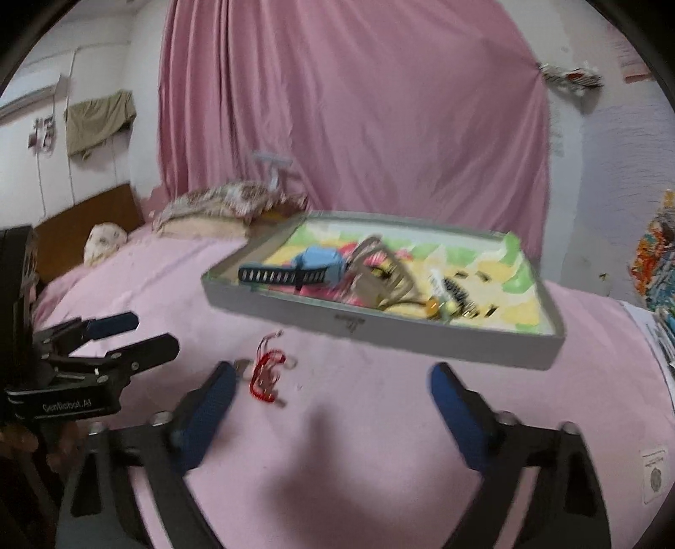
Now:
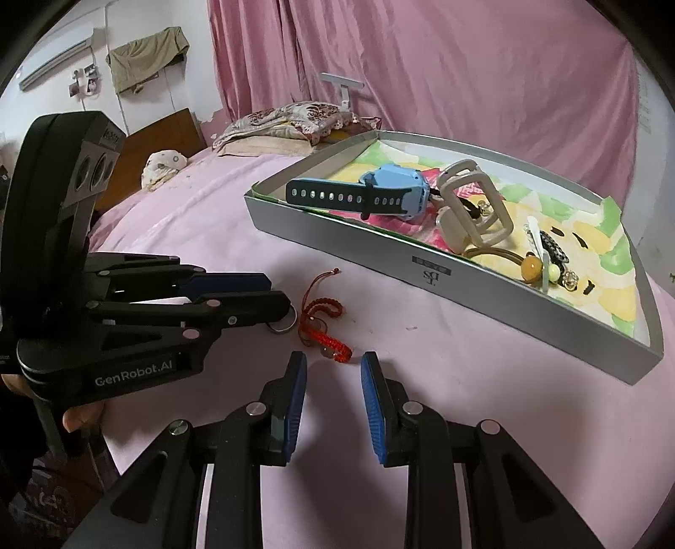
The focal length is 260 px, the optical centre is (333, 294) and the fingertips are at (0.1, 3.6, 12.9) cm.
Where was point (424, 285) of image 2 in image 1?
[348, 334]
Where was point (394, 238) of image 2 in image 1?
[320, 305]
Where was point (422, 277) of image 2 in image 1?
[345, 328]
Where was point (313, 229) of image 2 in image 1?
[259, 303]
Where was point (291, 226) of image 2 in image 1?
[241, 302]
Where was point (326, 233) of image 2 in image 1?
[269, 306]
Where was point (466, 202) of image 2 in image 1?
[377, 269]
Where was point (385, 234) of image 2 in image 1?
[313, 303]
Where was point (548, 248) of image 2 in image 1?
[449, 289]
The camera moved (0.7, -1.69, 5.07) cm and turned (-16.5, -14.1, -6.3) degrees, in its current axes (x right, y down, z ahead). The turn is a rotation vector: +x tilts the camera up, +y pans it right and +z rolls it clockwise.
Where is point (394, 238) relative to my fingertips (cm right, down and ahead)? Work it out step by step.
In image 1: (320, 305)
Lens distortion: too large to triangulate
Estimated depth ≈ 13.6 cm
Right of the camera = (x - centre x) · depth / focal length = (394 - 333) · 13.6 / 260 = 3.2 cm
Down from the camera = (y - centre y) · depth / focal length = (238 - 294) · 13.6 / 260 = -2.9 cm
From the fingertips = (right, down, depth) - fingertips = (3.2, -2.9, 13.6) - (0.1, 3.6, 12.9) = (3.1, -6.5, 0.7) cm
Between the fingers? no
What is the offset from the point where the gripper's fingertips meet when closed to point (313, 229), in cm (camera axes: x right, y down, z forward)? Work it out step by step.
In image 1: (259, 303)
Lens distortion: too large to triangulate
Estimated depth ≈ 17.5 cm
Right of the camera = (x - centre x) · depth / focal length = (313 - 333) · 17.5 / 260 = -1.3 cm
Down from the camera = (y - centre y) · depth / focal length = (229 - 294) · 17.5 / 260 = -4.4 cm
From the fingertips = (right, down, depth) - fingertips = (-1.3, -4.4, 17.5) - (0.1, 3.6, 12.9) = (-1.4, -8.0, 4.6) cm
Between the fingers? no
